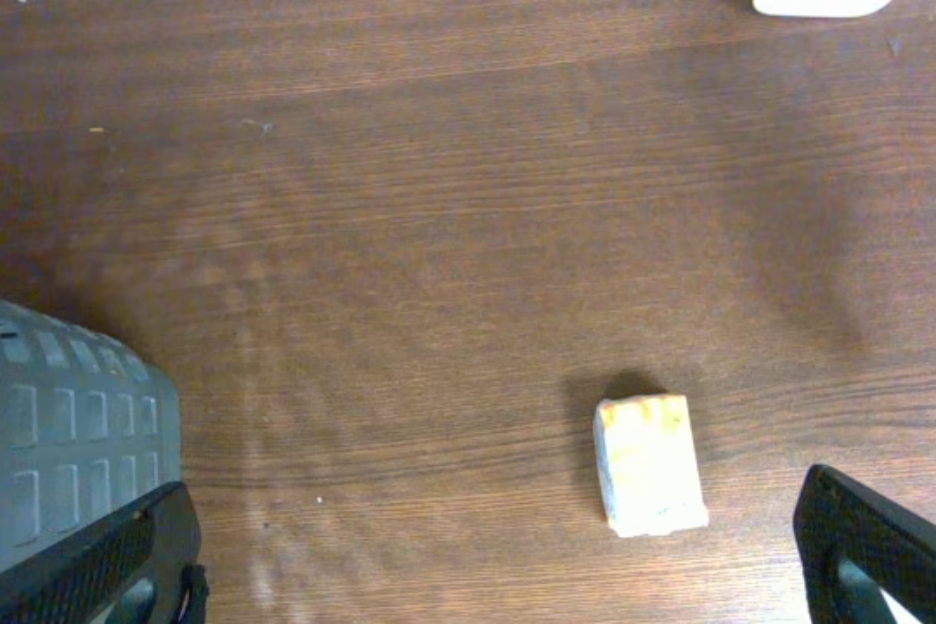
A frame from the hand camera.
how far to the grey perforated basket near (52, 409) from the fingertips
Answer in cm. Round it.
23 cm
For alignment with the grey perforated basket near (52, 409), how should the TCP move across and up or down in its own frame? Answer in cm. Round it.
19 cm to the left, 7 cm down
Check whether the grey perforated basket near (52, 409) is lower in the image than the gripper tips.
no
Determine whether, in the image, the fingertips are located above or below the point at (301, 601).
above
